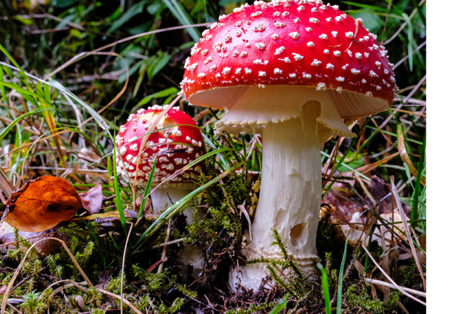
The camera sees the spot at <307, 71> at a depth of 23.8 cm.
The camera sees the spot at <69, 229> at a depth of 29.0 cm.
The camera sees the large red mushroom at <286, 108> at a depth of 27.7 cm.
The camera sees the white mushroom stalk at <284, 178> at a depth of 30.0 cm.
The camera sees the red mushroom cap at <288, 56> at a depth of 23.7 cm.
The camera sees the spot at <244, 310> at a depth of 27.4 cm.
